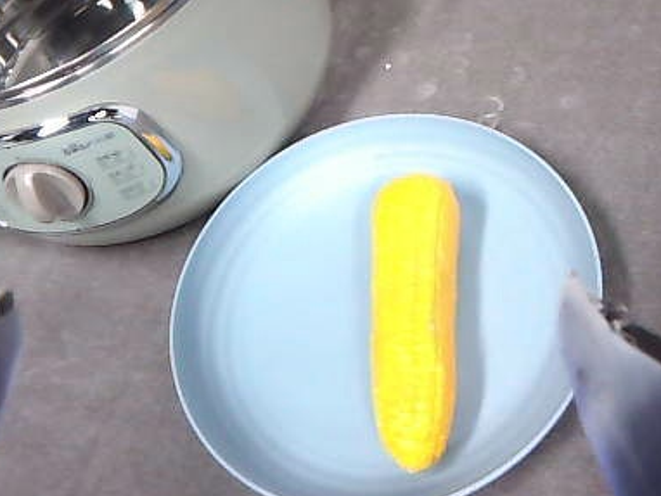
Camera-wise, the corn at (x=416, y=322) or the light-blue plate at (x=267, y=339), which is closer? The corn.
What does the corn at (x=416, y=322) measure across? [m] Maybe 0.036 m.
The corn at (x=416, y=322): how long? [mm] around 131 mm
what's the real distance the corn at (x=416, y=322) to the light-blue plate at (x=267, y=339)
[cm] It comes to 9.0 cm.
